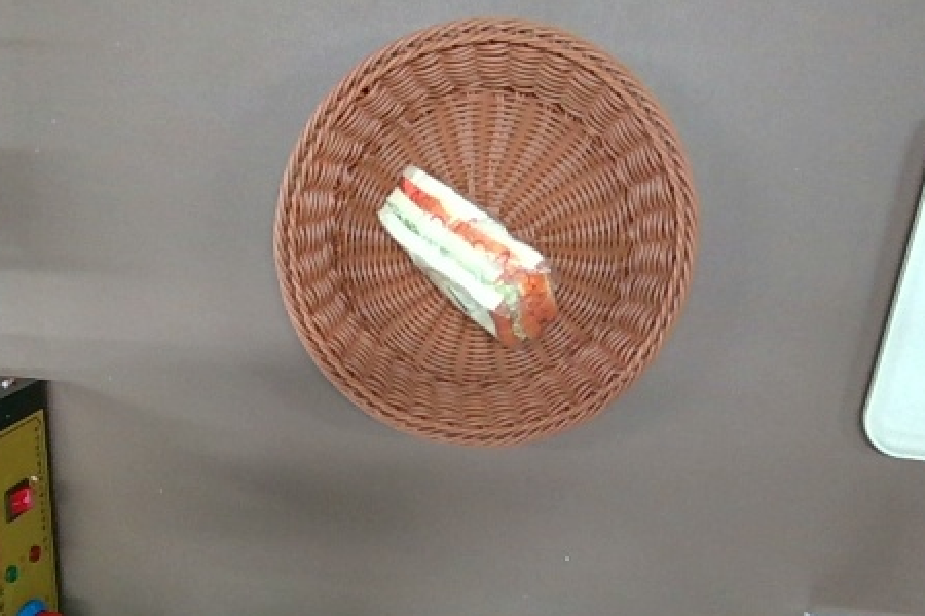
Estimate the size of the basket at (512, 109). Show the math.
True size ~ 28.9 cm
Edge pixels: (486, 19), (486, 444)
Apparent size = 444 - 19 = 425 px
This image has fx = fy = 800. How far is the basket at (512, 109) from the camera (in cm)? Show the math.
Distance = focal length * true size / apparent size = 800 * 28.9 / 425 = 54.4 cm
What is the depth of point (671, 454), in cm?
63.7
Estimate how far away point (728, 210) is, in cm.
58.5
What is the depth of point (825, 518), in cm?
64.1
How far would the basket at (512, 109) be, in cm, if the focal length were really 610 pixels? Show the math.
Distance = focal length * true size / apparent size = 610 * 28.9 / 425 = 41.5 cm
